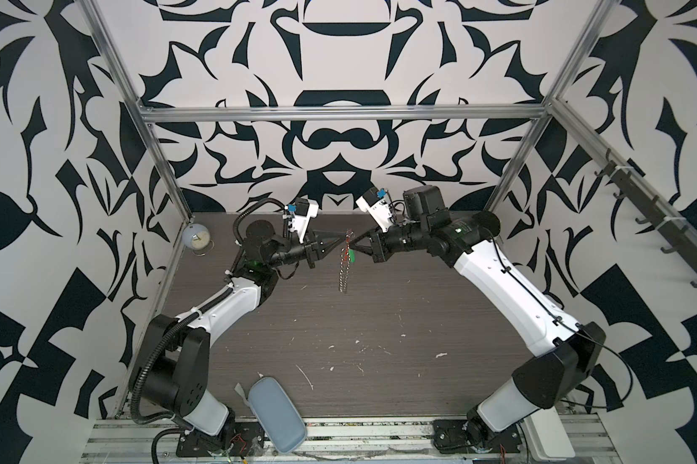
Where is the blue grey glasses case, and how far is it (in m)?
(275, 409), 0.769 m
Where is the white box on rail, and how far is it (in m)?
(548, 439), 0.705 m
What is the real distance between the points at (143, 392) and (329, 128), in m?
0.865
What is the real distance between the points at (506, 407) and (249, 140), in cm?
97.2
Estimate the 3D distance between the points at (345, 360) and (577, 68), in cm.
100.6
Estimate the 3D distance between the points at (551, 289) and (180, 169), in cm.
126.5
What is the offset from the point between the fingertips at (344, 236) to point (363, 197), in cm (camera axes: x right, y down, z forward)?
3.5, -7.8, -7.6
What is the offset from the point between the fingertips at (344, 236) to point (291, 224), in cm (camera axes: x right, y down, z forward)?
-11.8, -2.4, -5.0
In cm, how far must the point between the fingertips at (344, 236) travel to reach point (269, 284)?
20.6
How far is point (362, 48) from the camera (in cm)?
83.6
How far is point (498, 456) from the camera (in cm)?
73.0
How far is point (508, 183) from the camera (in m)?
1.151
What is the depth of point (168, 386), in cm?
44.6
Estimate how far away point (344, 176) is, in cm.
115.8
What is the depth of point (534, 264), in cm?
102.2
